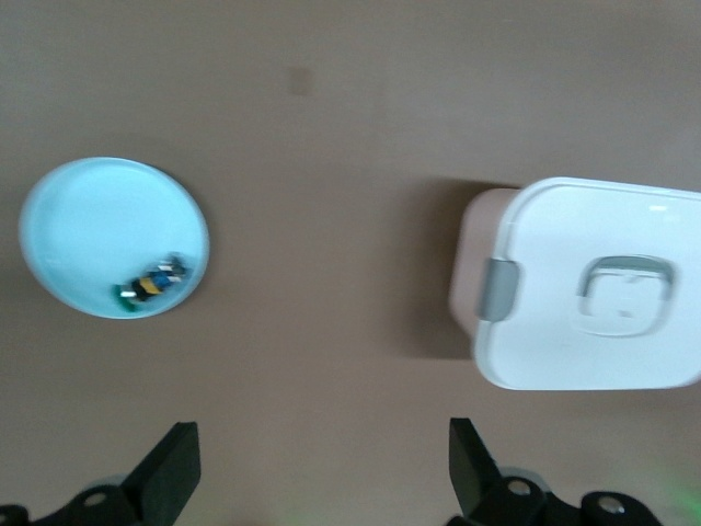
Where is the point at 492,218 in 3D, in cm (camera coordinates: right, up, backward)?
(15.1, 5.3, -46.1)

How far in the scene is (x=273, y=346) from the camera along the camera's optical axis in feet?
1.859

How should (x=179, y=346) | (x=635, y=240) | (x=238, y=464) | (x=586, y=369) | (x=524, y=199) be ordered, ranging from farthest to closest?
(x=238, y=464), (x=179, y=346), (x=586, y=369), (x=635, y=240), (x=524, y=199)

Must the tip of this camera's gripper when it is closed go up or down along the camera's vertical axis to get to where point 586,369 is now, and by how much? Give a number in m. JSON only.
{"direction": "down", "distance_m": 0.057}

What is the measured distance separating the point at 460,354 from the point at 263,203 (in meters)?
0.357

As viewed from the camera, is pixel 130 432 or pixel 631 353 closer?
pixel 631 353

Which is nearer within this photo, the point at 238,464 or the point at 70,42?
the point at 70,42

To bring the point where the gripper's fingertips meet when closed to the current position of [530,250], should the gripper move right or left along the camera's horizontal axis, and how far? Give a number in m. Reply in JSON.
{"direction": "right", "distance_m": 0.192}

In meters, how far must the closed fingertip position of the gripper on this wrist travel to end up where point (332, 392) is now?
0.455

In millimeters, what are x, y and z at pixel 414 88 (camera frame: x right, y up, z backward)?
(73, 217, -512)

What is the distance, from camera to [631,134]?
1.916ft

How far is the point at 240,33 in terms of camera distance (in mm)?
461

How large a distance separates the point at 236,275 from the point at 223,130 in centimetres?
17.3

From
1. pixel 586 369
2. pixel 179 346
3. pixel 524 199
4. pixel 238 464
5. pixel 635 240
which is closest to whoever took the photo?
pixel 524 199

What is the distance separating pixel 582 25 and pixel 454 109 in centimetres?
19.5

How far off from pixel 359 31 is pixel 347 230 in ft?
0.761

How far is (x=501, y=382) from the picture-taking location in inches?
18.95

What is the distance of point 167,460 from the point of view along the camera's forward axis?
0.124m

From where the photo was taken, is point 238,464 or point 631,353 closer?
point 631,353

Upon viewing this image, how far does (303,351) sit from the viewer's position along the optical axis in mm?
577

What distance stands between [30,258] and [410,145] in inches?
18.02

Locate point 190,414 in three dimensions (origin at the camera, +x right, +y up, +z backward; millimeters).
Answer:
(-221, -198, -569)

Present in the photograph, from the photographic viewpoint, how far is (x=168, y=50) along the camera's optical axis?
0.452 metres

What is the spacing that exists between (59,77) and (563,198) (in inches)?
21.04

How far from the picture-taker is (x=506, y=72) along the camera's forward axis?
528 mm

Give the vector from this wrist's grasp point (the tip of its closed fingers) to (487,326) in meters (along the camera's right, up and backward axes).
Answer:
(0.153, 0.000, -0.288)

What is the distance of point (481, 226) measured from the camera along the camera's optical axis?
488mm
